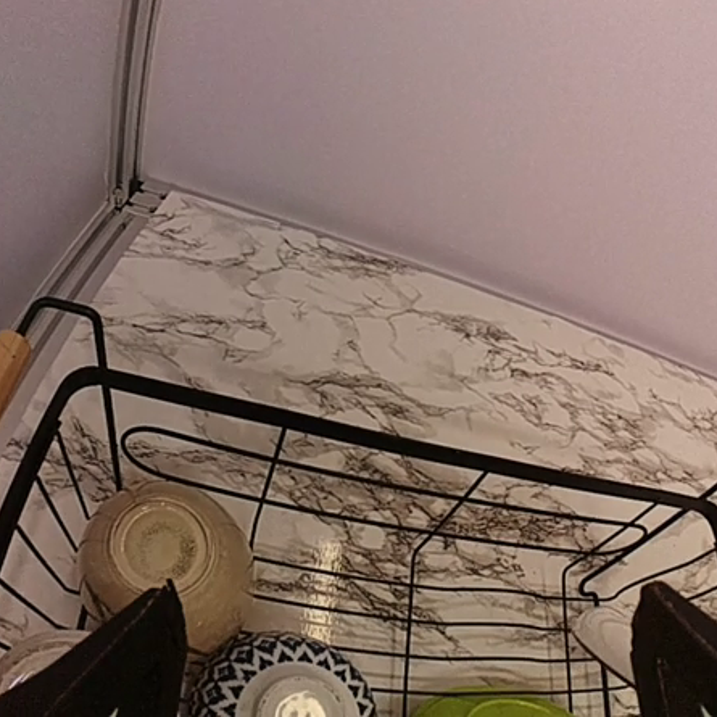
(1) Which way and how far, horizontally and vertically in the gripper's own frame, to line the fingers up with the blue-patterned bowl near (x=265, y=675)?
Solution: Aligning the claw with the blue-patterned bowl near (x=265, y=675) in the end effector's frame takes 7.5 centimeters to the left and 18.1 centimeters down.
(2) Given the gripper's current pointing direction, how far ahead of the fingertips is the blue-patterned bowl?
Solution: Roughly 9.0 centimeters.
